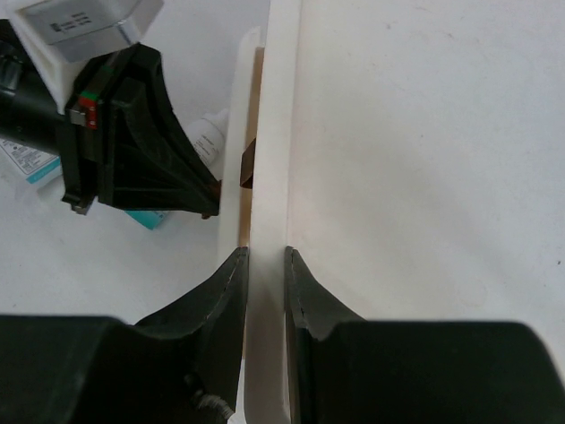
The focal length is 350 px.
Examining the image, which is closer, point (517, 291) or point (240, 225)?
point (517, 291)

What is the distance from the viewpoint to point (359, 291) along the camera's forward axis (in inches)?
6.01

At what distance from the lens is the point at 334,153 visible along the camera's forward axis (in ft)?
0.536

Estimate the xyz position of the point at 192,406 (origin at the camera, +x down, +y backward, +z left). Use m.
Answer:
(0.034, -0.061, 0.016)

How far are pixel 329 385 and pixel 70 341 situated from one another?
1.01 inches

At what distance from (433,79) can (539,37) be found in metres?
0.064

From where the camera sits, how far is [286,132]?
156mm

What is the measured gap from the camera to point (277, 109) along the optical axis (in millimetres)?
158

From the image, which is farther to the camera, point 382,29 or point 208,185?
point 208,185

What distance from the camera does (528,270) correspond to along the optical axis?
0.517ft

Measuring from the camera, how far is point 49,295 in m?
0.367

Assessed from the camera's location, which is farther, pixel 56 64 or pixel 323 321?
pixel 56 64

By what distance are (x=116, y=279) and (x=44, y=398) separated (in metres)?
0.385

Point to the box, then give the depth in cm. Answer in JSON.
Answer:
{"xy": [268, 132], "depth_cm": 15.5}

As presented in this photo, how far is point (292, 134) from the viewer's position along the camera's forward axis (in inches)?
6.45

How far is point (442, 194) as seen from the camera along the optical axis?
163 mm

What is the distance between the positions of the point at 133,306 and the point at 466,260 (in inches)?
13.05

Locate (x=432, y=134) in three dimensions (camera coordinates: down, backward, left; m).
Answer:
(-0.037, -0.168, -0.072)
